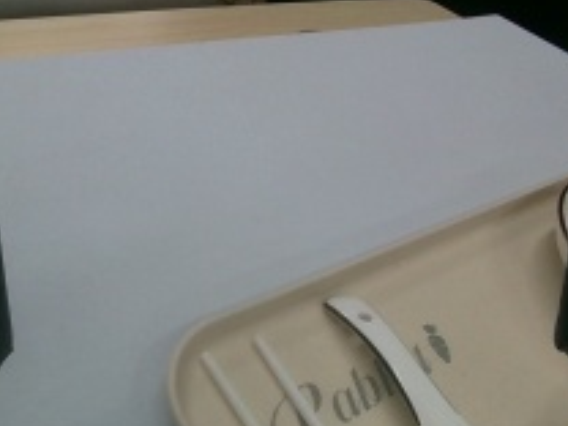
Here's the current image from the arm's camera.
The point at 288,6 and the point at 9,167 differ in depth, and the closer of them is the point at 9,167.
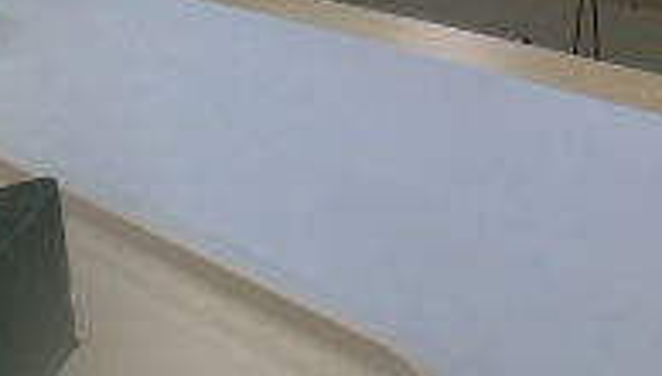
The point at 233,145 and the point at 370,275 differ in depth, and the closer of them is the point at 370,275.
